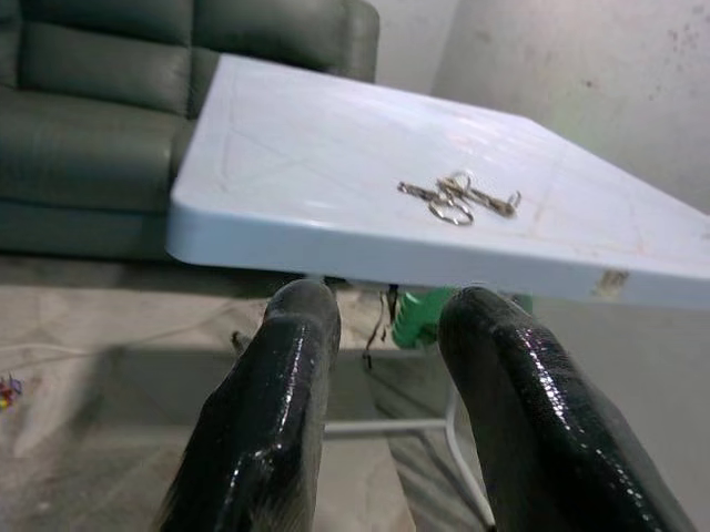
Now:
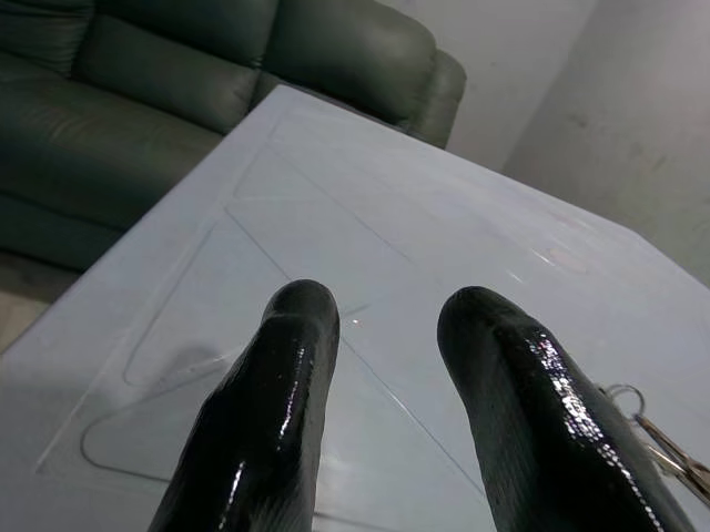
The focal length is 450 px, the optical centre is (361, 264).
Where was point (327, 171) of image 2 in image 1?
[280, 107]
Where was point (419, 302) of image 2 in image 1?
[352, 160]
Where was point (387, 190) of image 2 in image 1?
[324, 113]
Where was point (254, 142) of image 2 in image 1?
[226, 97]
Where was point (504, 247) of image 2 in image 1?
[411, 135]
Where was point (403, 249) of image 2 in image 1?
[340, 141]
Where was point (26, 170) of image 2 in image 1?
[19, 174]
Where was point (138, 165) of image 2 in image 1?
[114, 150]
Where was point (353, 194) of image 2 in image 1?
[301, 117]
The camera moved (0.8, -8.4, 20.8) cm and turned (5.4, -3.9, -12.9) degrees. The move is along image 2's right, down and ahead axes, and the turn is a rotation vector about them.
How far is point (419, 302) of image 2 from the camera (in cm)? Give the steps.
In image 1: (352, 160)
Lens distortion: small
With the camera's turn undone = (352, 160) rotated by (-5.4, 3.9, 12.9) degrees = (401, 207)
Disparity in y = 207 - 302 = -95 px
Pixels from centre = 207 - 264 = -57 px
Depth = (focal length × move down - pixels from centre × move ahead) / disparity = (450 × (-8.4) - (-57) × 20.8) / (-95) = (-3780 - (-1185.6)) / (-95) = -2594.4 / (-95) = 27.3 cm
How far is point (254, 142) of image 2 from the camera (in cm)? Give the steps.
In image 1: (226, 97)
Lens distortion: small
With the camera's turn undone = (226, 97) rotated by (-5.4, 3.9, 12.9) degrees = (296, 124)
Disparity in x = 296 - 254 = 42 px
Pixels from centre = 296 - 361 = -65 px
Depth = (focal length × move right - pixels from centre × move ahead) / disparity = (450 × 0.8 - (-65) × 20.8) / 42 = (360 - (-1352)) / 42 = 1712 / 42 = 40.8 cm
